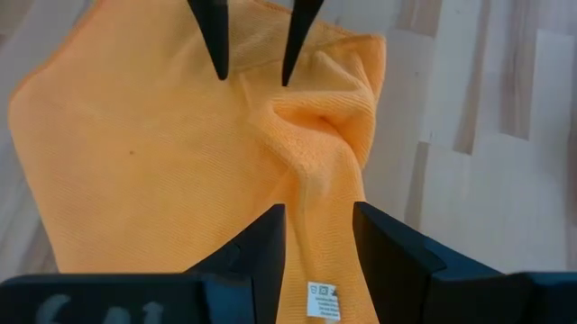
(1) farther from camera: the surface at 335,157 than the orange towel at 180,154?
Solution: No.
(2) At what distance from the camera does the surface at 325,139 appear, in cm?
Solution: 19 centimeters.
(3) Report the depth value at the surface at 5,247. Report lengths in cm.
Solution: 20 centimeters.
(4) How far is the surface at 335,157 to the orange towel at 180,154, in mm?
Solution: 119 millimeters.
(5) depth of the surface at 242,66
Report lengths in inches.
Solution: 10 inches.
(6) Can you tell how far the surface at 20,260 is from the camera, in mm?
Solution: 203 millimeters.
